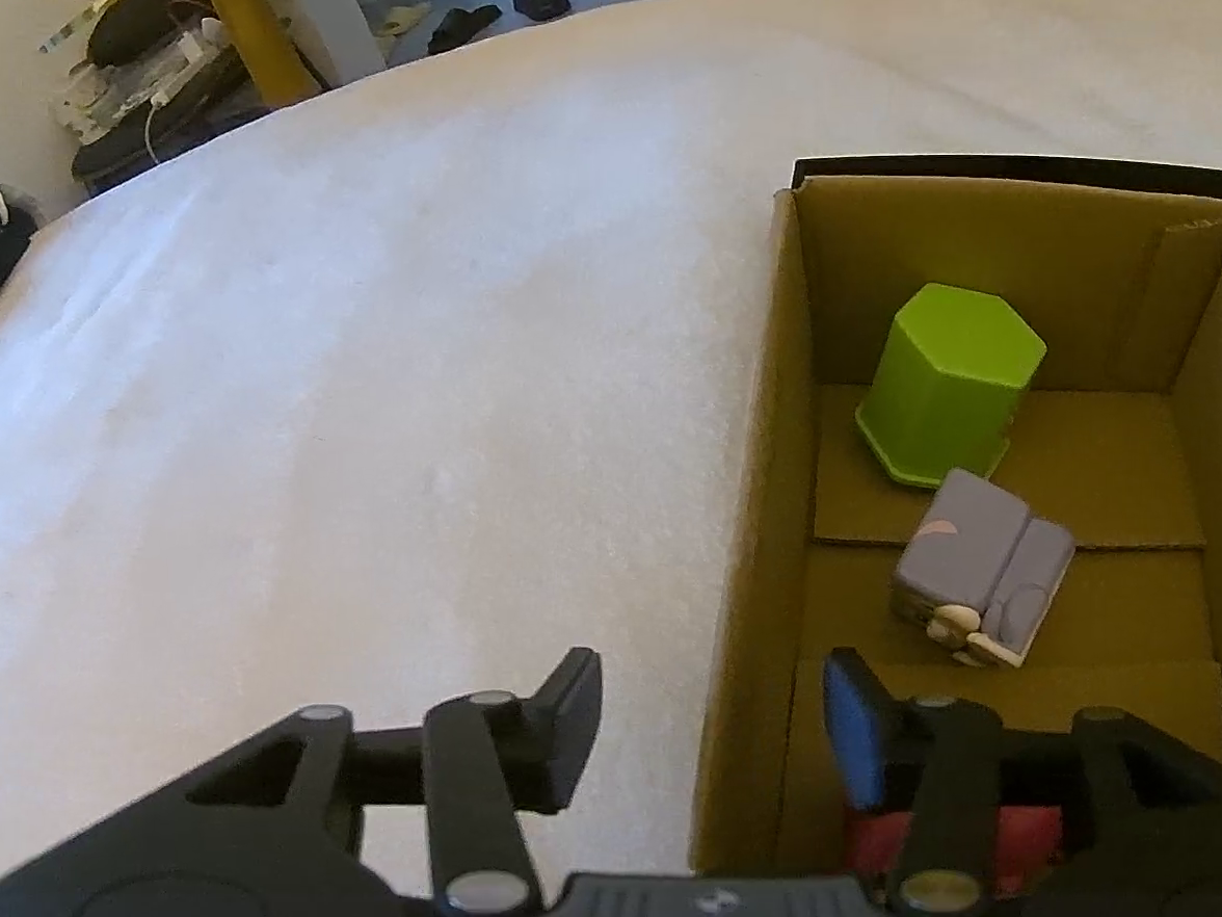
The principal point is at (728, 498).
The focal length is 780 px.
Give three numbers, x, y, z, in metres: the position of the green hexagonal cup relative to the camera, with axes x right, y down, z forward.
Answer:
(0.071, -0.033, 0.216)
